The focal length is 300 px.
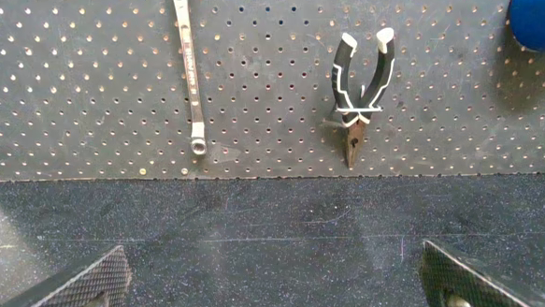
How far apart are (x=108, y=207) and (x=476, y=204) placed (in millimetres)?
414

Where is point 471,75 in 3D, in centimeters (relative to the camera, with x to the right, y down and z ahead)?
(21.8, -8.6, 33.2)

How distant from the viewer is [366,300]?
0.245 metres

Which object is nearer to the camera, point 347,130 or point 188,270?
point 188,270

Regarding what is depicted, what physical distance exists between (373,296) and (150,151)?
0.923 feet

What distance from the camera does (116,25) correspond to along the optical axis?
0.295 meters

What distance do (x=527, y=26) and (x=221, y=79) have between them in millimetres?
307

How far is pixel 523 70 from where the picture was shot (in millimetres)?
332

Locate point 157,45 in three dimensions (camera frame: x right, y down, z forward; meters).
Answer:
(-0.118, -0.110, 0.305)

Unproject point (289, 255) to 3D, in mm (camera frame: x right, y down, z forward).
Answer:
(15, 95, 283)

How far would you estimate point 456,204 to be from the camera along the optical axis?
344 millimetres

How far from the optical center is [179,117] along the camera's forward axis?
0.342 metres

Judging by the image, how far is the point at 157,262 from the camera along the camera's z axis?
27.5 cm

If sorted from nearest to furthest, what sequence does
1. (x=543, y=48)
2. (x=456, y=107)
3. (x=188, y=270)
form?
1. (x=188, y=270)
2. (x=543, y=48)
3. (x=456, y=107)

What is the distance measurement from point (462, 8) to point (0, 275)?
19.62 inches

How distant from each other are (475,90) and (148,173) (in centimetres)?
39.6

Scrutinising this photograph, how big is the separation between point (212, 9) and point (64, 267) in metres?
0.277

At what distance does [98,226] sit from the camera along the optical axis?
1.020 feet

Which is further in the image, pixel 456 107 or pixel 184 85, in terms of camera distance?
pixel 456 107

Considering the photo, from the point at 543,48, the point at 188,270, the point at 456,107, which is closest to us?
the point at 188,270

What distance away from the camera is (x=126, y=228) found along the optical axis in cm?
30.9

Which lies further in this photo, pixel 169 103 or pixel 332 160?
pixel 332 160

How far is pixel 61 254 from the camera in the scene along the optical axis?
0.923 ft
